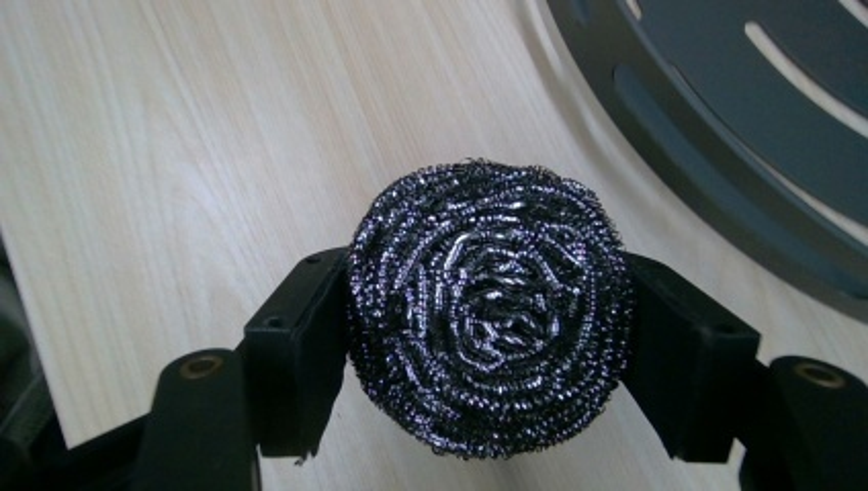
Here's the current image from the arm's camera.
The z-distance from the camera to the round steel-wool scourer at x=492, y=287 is 0.079 m.
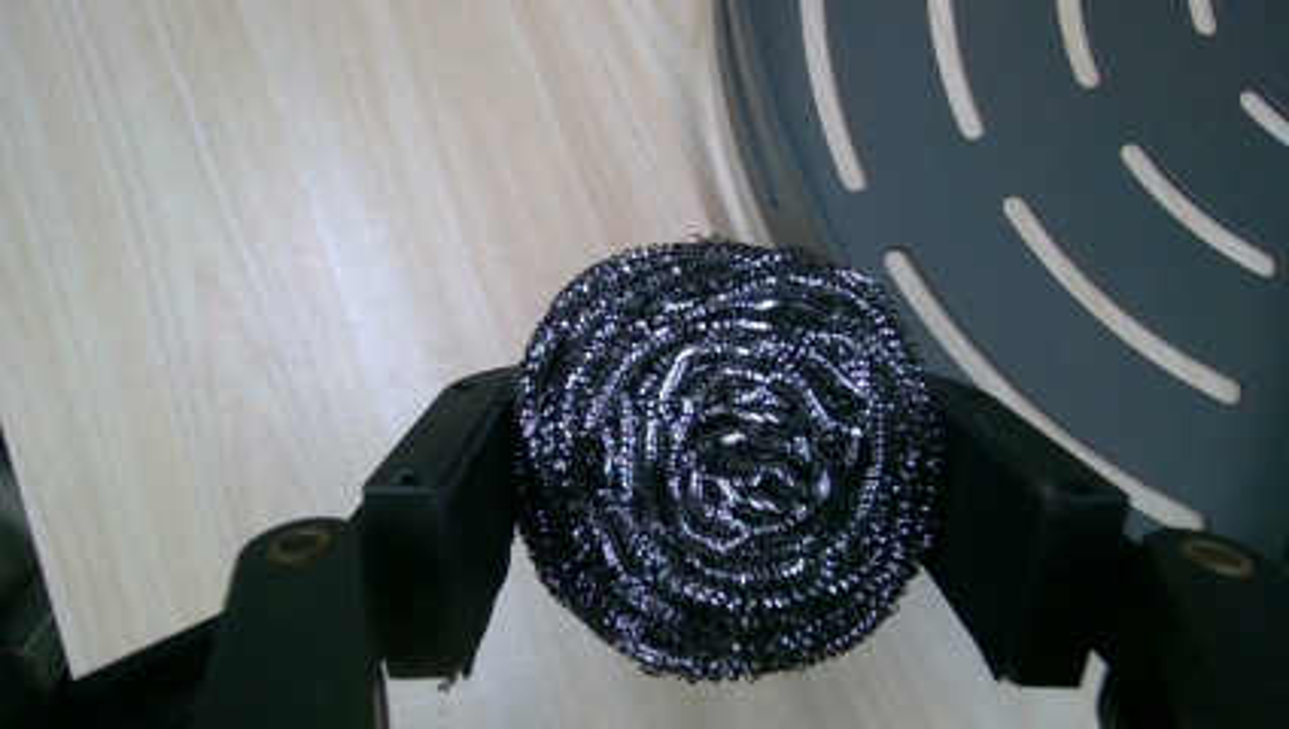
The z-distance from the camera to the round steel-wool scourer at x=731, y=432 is 0.079 m.
